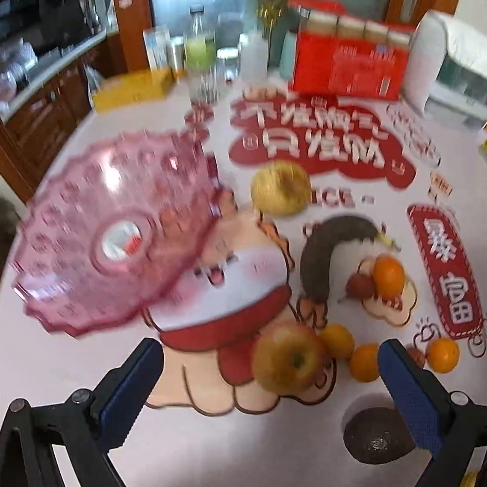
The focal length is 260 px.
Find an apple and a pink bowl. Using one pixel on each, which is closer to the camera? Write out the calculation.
Apple: at (289, 358), depth ≈ 19.9 cm
Pink bowl: at (110, 238), depth ≈ 29.6 cm
Comparison: 19.9 < 29.6
Answer: apple
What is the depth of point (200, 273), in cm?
28.6
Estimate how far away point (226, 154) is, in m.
0.376
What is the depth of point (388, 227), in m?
0.330
